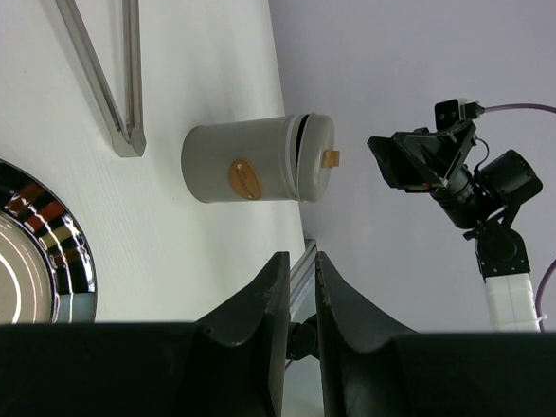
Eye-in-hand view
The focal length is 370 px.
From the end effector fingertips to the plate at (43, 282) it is 0.248 m.
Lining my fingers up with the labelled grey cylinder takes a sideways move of 0.033 m to the left.
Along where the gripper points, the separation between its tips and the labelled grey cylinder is 0.223 m.
